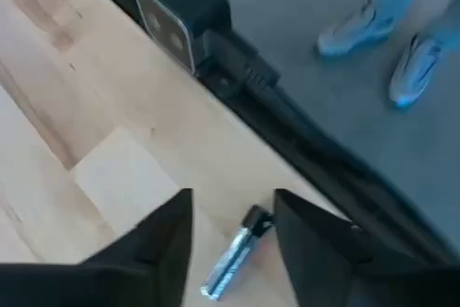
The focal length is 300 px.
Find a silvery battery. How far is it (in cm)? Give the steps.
Pixel: (232, 255)
Opposite edges: (205, 295), (266, 209)
Size in pixels = sqrt((266 - 205)^2 + (295 - 209)^2) = 105 px
Physical size ≈ 5.3 cm
Depth = focal length * physical size / size in pixels = 300 * 5.3 / 105 = 15.1 cm
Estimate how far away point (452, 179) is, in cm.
15.6
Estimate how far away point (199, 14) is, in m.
0.135
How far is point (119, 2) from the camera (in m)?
0.207
